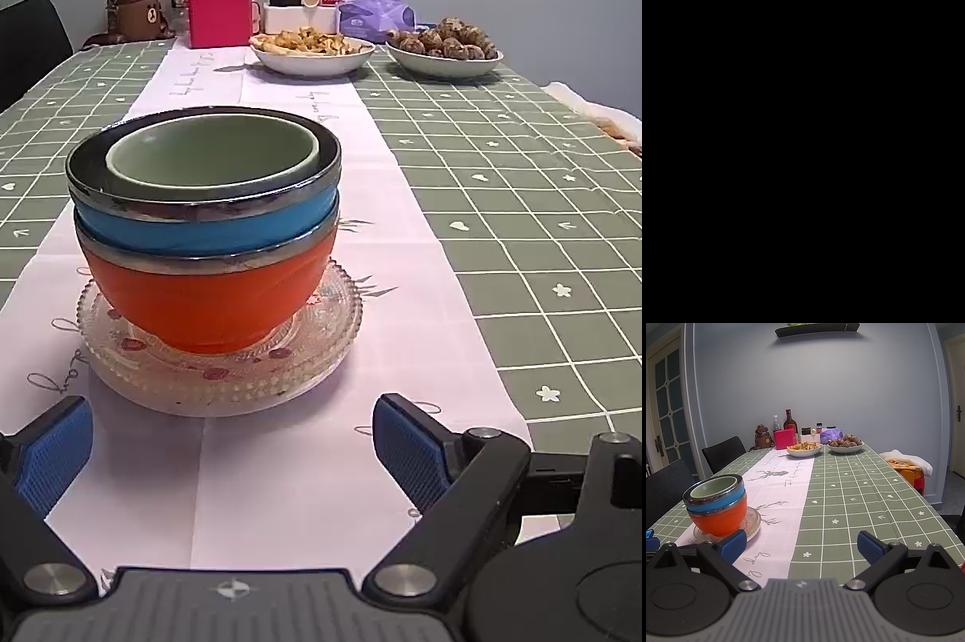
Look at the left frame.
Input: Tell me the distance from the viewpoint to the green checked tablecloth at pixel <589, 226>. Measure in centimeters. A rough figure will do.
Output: Around 45 centimeters.
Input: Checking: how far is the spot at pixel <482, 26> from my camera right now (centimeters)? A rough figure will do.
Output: Around 123 centimeters.
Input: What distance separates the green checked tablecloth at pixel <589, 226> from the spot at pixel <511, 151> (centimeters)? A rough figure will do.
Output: Around 17 centimeters.
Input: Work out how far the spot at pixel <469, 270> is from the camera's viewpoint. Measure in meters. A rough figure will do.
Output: Around 0.39 meters.
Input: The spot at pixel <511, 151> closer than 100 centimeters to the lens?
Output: Yes.
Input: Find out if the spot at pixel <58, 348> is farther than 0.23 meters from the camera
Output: Yes.
